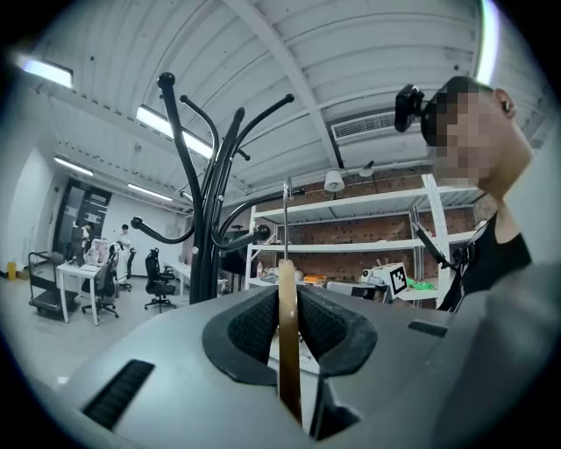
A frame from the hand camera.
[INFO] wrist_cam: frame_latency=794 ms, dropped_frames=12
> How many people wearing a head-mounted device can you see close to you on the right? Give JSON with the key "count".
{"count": 1}
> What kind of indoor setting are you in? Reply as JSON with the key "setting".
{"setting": "workshop or office space"}
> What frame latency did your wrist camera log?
794 ms
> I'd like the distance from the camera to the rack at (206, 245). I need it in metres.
It's about 0.20 meters away.
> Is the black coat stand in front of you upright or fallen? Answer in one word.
Upright
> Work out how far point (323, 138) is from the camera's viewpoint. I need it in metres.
Maybe 1.40 meters.
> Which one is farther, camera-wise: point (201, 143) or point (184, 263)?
It would be point (184, 263).
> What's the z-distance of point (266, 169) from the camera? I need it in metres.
About 2.44 meters.
